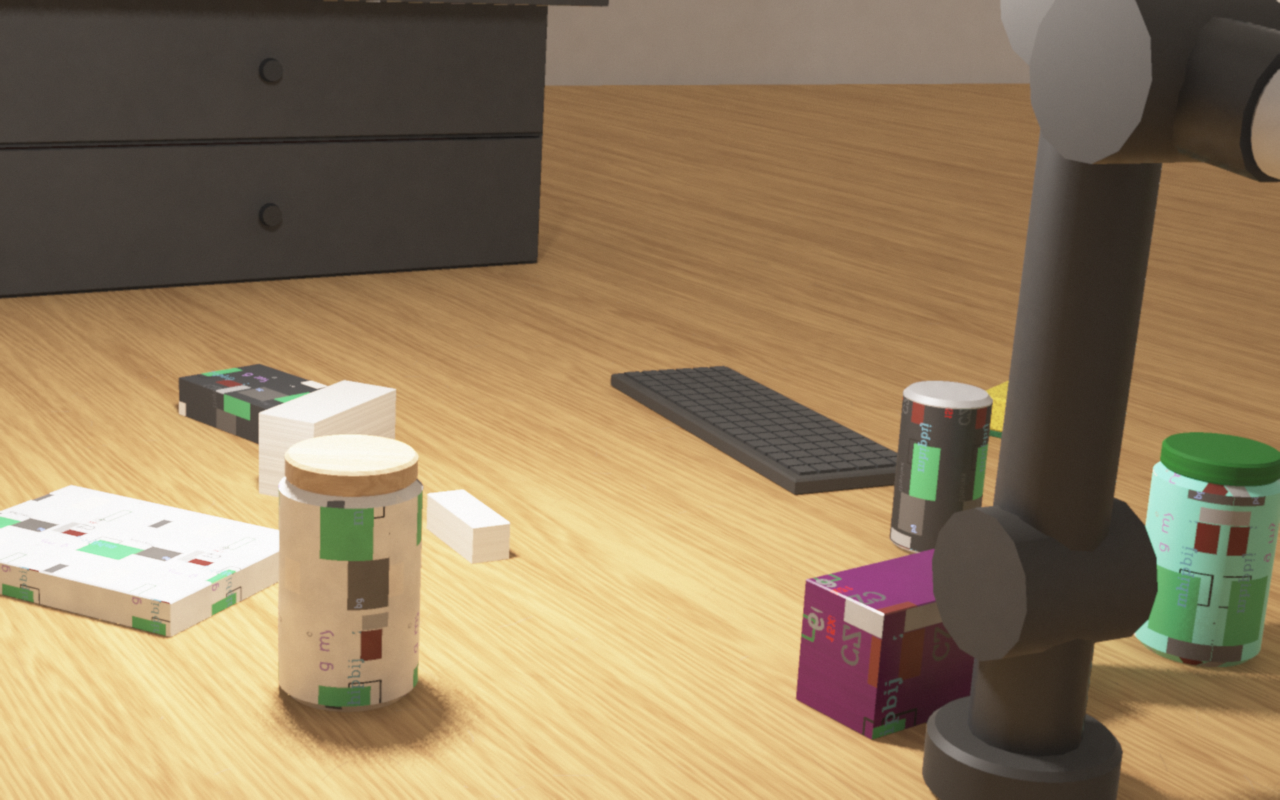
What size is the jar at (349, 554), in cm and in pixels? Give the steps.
Actual size: about 15.8 cm
Edge pixels: (346, 711), (352, 435)
Apparent size = sqrt((352 - 346)^2 + (711 - 435)^2) = 276 px
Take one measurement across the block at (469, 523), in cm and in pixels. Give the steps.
Actual size: about 3.9 cm
Edge pixels: (452, 548), (483, 504)
Apparent size = sqrt((483 - 452)^2 + (548 - 504)^2) = 54 px
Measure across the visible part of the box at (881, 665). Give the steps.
Actual size: about 9.8 cm
Edge pixels: (858, 567), (897, 731)
Apparent size = sqrt((897 - 858)^2 + (731 - 567)^2) = 169 px
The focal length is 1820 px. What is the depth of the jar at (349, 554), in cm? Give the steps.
Distance = focal length * actual size / apparent size = 1820 * 15.8 / 276 = 104.2 cm
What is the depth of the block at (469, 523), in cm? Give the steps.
Distance = focal length * actual size / apparent size = 1820 * 3.9 / 54 = 131.4 cm
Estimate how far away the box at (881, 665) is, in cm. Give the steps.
Distance = focal length * actual size / apparent size = 1820 * 9.8 / 169 = 105.5 cm
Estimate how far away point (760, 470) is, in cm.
153.0
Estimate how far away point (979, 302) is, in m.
2.304
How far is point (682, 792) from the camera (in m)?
0.971
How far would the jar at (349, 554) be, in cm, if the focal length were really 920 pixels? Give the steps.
Distance = focal length * actual size / apparent size = 920 * 15.8 / 276 = 52.7 cm
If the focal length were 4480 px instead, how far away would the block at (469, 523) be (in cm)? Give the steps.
Distance = focal length * actual size / apparent size = 4480 * 3.9 / 54 = 323.6 cm
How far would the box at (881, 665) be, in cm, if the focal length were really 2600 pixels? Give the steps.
Distance = focal length * actual size / apparent size = 2600 * 9.8 / 169 = 150.8 cm
